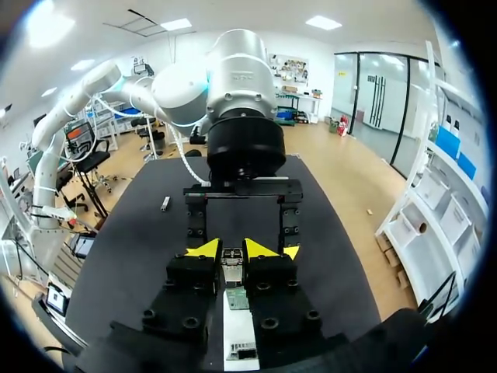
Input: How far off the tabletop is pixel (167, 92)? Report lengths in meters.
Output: It's 0.298 m up.
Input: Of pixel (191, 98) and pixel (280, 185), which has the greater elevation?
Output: It's pixel (191, 98).
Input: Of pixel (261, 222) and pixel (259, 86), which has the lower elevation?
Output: Pixel (261, 222) is lower.
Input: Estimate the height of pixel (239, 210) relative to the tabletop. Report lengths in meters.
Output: Its height is 0.000 m.
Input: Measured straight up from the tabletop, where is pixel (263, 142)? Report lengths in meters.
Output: It's 0.262 m up.
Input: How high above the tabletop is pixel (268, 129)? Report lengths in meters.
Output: Its height is 0.269 m.
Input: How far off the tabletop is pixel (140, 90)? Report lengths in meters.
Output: It's 0.315 m up.
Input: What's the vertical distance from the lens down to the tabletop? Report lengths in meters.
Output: The camera is at 0.308 m.
